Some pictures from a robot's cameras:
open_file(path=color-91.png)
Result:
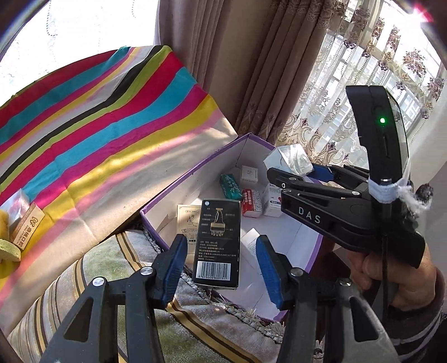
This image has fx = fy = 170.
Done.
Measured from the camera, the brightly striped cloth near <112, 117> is 0.329 meters away.
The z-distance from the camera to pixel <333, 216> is 0.087 meters.
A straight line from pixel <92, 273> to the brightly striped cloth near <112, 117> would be 0.363 meters long.
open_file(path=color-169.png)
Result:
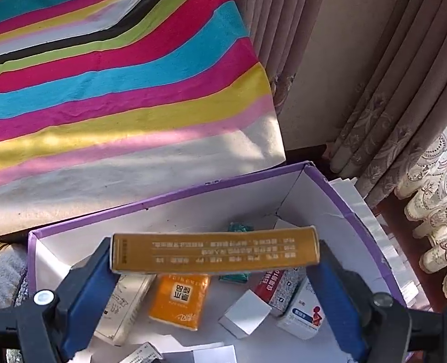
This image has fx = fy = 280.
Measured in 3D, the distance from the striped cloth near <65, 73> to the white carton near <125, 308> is 0.328 meters.
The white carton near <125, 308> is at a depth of 0.236 meters.
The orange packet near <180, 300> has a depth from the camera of 0.271 meters.
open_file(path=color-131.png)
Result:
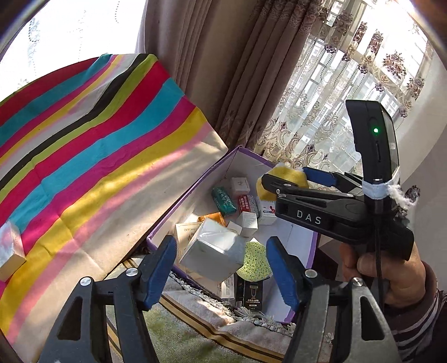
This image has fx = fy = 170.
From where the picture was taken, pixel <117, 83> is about 0.329 meters away.
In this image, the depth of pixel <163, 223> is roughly 0.235 meters.
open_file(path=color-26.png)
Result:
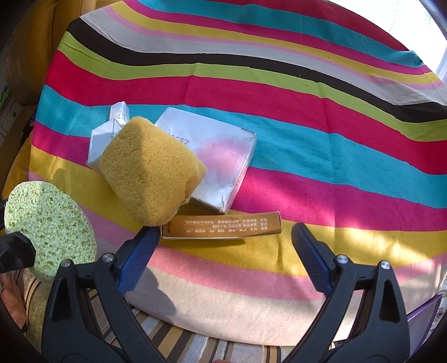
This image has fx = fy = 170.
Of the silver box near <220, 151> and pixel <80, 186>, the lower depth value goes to the silver box near <220, 151>.
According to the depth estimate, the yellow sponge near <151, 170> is 0.086 meters from the camera.
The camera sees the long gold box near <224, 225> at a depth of 0.103 meters.
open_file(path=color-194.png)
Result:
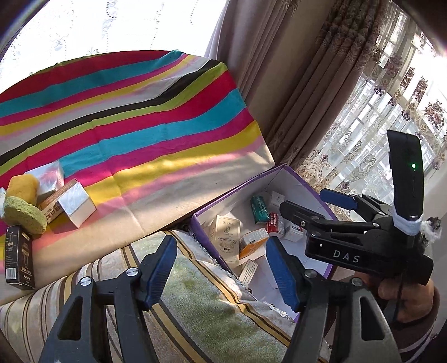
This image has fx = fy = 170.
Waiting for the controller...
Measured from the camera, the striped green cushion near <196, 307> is 0.116 meters away.
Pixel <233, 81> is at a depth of 0.410 meters.
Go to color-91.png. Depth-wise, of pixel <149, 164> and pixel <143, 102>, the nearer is pixel <149, 164>.
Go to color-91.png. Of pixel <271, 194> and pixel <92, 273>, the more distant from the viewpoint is pixel <271, 194>.
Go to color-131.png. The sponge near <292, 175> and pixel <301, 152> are 0.930 meters apart.
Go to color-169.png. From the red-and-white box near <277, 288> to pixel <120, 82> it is 0.324 meters.
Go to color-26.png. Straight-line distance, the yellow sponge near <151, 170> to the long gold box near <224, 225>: 0.055 meters.
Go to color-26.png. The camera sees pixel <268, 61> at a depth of 0.236 meters.
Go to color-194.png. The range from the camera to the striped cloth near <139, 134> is 0.328 meters.
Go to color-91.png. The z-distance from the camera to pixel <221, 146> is 0.335 meters.
